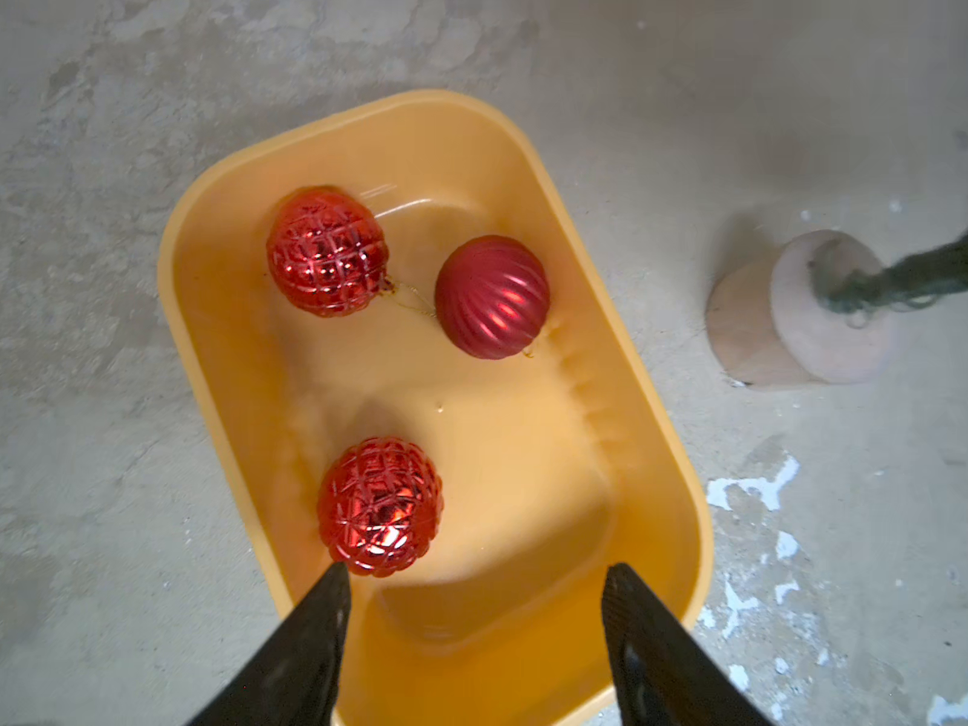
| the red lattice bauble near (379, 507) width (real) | 52 millimetres. |
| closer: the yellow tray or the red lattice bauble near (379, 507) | The red lattice bauble. |
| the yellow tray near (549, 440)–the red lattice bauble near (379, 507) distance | 101 millimetres. |
